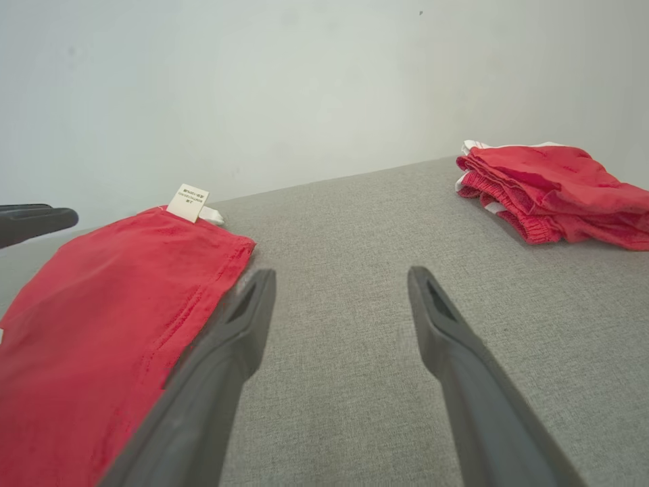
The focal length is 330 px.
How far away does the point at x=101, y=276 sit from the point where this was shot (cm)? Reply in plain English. It's roughly 24.0 centimeters from the lens.
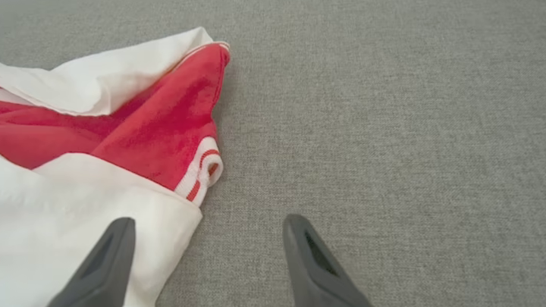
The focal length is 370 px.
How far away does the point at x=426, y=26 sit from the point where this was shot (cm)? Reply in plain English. It's roughly 24.8 centimeters from the lens.
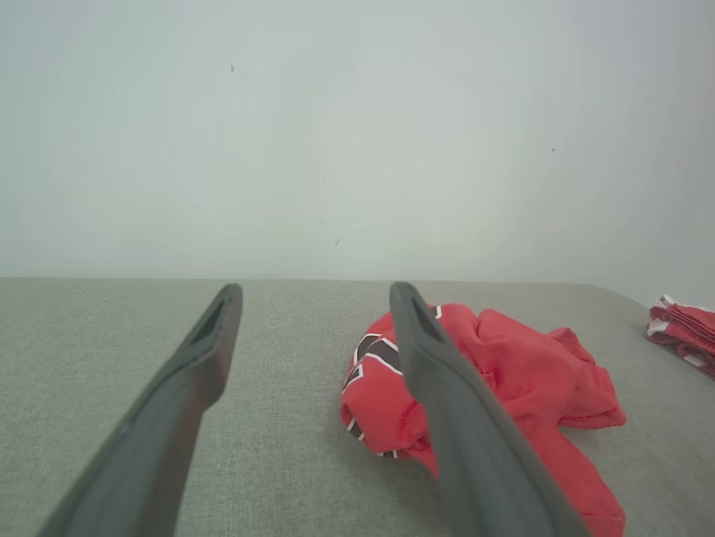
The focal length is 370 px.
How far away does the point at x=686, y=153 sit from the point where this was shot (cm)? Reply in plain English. It's roughly 81.3 centimeters from the lens.
